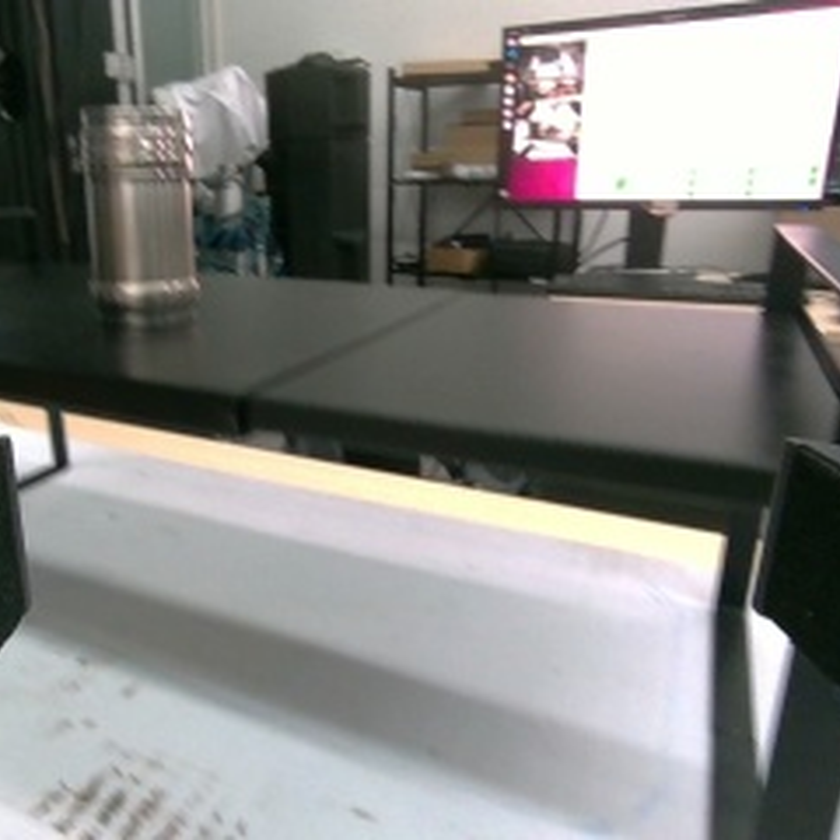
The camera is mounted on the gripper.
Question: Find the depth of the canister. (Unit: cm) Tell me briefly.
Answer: Roughly 27.9 cm.

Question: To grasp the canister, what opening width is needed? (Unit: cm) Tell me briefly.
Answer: Around 3.8 cm, I'd say.

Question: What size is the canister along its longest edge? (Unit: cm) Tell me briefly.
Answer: My estimate is 7.6 cm.

